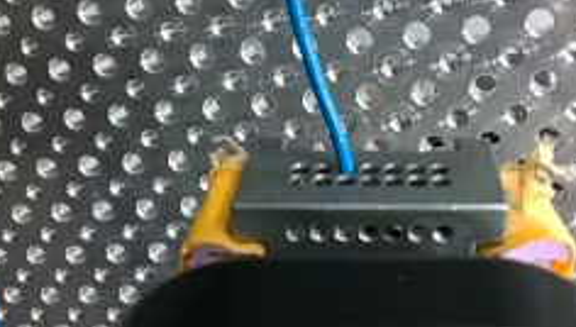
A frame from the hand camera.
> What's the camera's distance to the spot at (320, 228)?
I'd estimate 0.11 metres.
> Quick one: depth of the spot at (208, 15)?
Depth: 0.27 metres.
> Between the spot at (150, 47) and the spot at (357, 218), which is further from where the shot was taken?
The spot at (150, 47).
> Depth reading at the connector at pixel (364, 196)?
0.11 metres.
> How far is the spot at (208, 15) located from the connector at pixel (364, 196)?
My estimate is 0.17 metres.
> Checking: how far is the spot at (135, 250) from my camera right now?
Estimated at 0.32 metres.
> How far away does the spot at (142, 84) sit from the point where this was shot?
Maybe 0.29 metres.
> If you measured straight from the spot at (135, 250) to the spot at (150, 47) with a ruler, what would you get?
It's about 0.09 metres.
